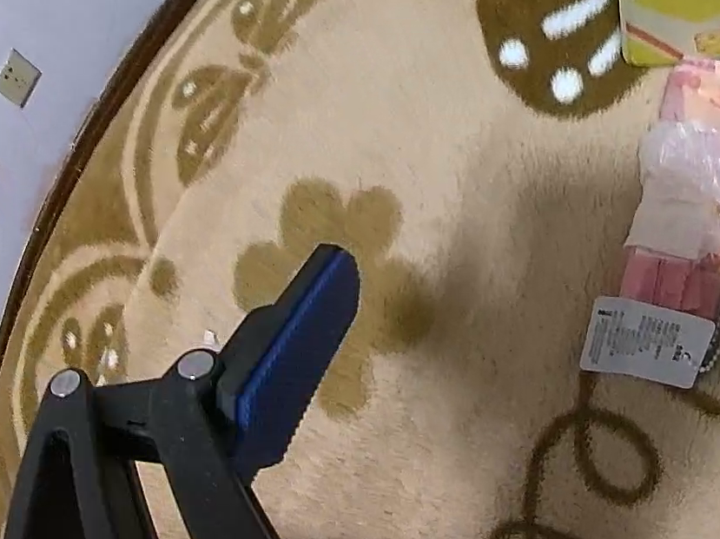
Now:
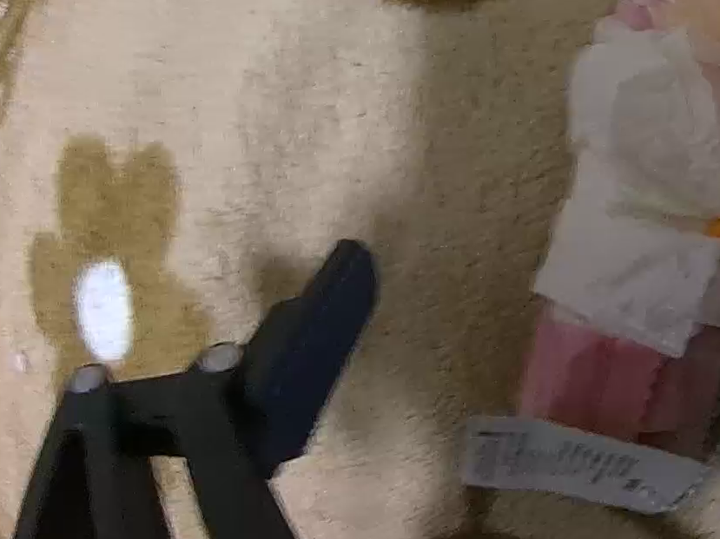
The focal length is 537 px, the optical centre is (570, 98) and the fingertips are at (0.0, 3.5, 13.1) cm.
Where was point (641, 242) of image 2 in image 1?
[678, 215]
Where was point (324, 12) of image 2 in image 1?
[501, 116]
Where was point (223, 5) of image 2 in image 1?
[426, 107]
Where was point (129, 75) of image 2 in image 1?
[351, 144]
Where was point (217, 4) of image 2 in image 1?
[421, 106]
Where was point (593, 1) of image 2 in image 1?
[649, 111]
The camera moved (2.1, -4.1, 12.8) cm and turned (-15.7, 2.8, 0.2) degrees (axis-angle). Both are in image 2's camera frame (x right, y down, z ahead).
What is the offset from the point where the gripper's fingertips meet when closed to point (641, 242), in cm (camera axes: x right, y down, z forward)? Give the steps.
Same point in image 1: (678, 215)
Lens distortion: small
With the camera's turn undone = (678, 215) rotated by (15.7, -2.8, -0.2) degrees = (649, 65)
Shift in y = 65 − 242 = -177 px
Pixels from centre = 65 − 98 = -33 px
Depth = (focal length × move down − pixels from centre × move ahead) / shift = (537 × (-4.1) − (-33) × 12.8) / (-177) = (-2201.7 − (-422.4)) / (-177) = -1779.3 / (-177) = 10.1 cm
Right of the camera = (x − centre x) × depth / focal length = (641 − 570) × 10.1 / 537 = 1.3 cm
Down from the camera = (y − centre y) × depth / focal length = (242 − 98) × 10.1 / 537 = 2.7 cm
Offset = (right, down, depth) − fingertips = (1.3, 2.7, 10.1) − (0.0, 3.5, 13.1) = (1.3, -0.8, -3.0) cm
Between the fingers? maybe
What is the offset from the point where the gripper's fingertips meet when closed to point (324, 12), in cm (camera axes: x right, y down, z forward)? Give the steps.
Same point in image 1: (501, 116)
Lens distortion: too large to triangulate
Depth by eye ≈ 13.9 cm
Right of the camera ≈ -6.9 cm
Down from the camera ≈ -2.4 cm
Offset = (right, down, depth) − fingertips = (-6.9, -2.4, 13.9) − (0.0, 3.5, 13.1) = (-6.9, -5.9, 0.8) cm
Between the fingers? no
